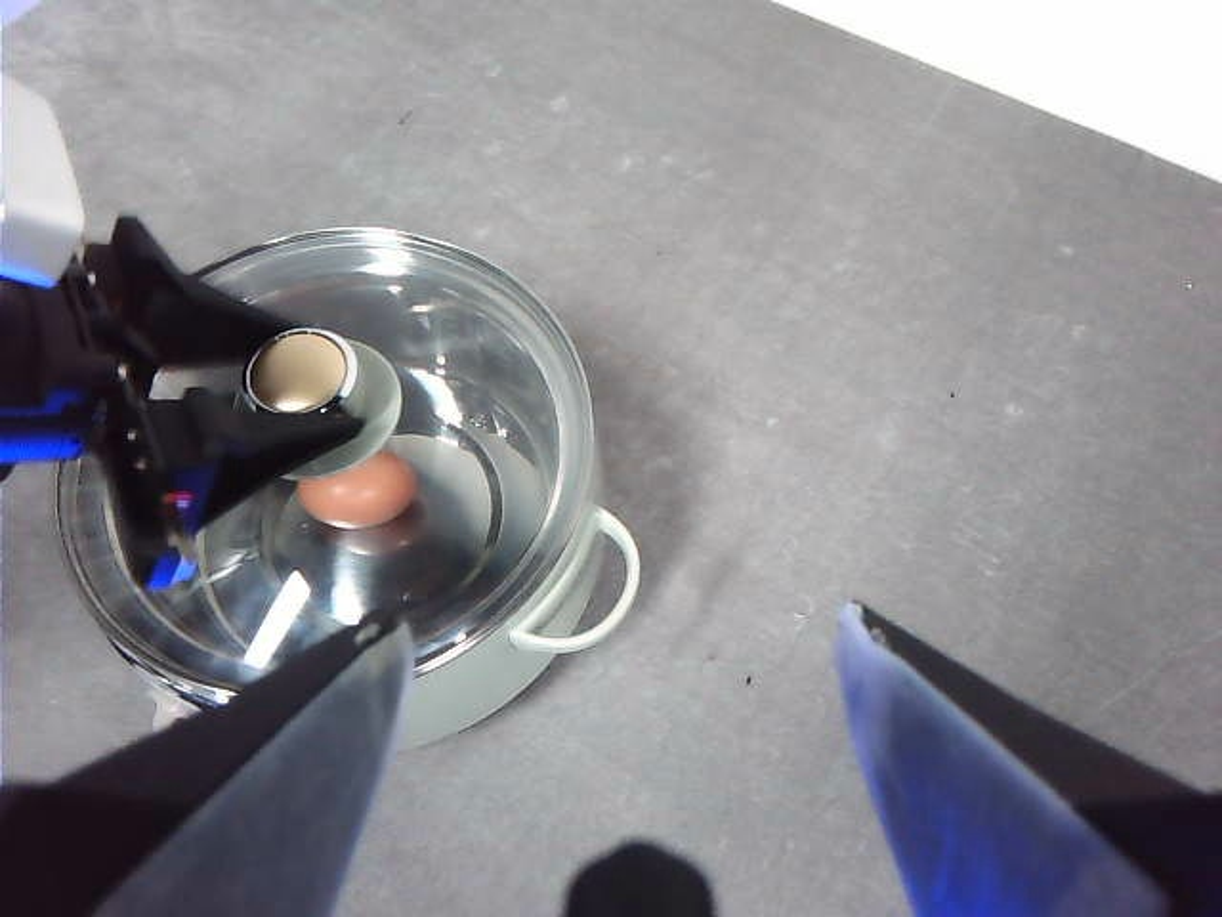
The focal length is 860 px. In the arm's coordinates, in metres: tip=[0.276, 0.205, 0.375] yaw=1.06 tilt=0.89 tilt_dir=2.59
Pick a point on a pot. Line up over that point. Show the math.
Pot: at (571, 610)
Spot straight below the gripper: (579, 854)
Gap right in the image ≈ -0.009 m
Gap up in the image ≈ 0.102 m
Image right, in the arm's axes = (cos(yaw), sin(yaw)) = (cos(1.06), sin(1.06)) = (0.489, 0.872)
Image up, in the arm's axes = (-sin(yaw), cos(yaw)) = (-0.872, 0.489)
Move = gap right · image right + gap up · image up = -0.009 · (0.489, 0.872) + 0.102 · (-0.872, 0.489) = (-0.093, 0.042) m
New position = tip + move = (0.276, 0.205) + (-0.093, 0.042) = (0.183, 0.247) m
Length of the move = √((-0.093)² + 0.042²) = 0.102 m
Lined up already (within 0.02 m)? 0.102 ≥ 0.02, so no
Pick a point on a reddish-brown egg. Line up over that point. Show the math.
Reddish-brown egg: at (356, 491)
Spot straight below the gripper: (579, 854)
Gap right in the image ≈ -0.122 m
Gap up in the image ≈ 0.160 m
Image right, in the arm's axes = (cos(yaw), sin(yaw)) = (cos(1.06), sin(1.06)) = (0.489, 0.872)
Image up, in the arm's axes = (-sin(yaw), cos(yaw)) = (-0.872, 0.489)
Move = gap right · image right + gap up · image up = -0.122 · (0.489, 0.872) + 0.160 · (-0.872, 0.489) = (-0.199, -0.028) m
New position = tip + move = (0.276, 0.205) + (-0.199, -0.028) = (0.077, 0.177) m
Length of the move = √((-0.199)² + (-0.028)²) = 0.201 m
Lined up already (within 0.02 m)? 0.201 ≥ 0.02, so no
